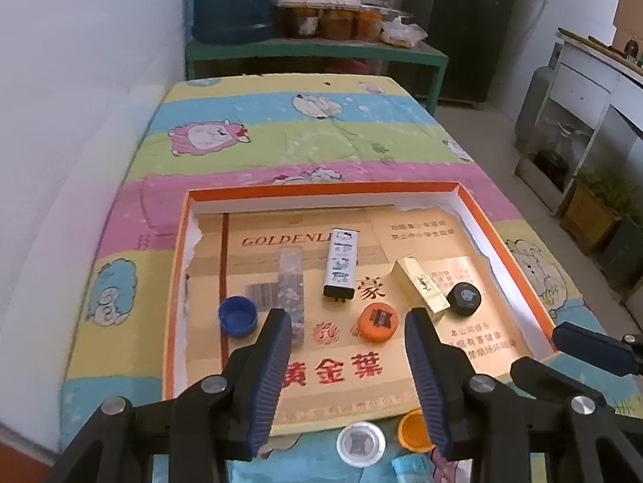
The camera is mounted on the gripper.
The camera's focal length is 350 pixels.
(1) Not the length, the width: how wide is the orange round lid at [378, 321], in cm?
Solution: 3.0 cm
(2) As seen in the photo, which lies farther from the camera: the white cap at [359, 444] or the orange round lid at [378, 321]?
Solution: The orange round lid
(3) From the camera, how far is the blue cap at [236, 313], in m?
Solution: 0.248 m
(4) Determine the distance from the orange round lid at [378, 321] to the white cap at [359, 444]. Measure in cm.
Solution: 9.6 cm
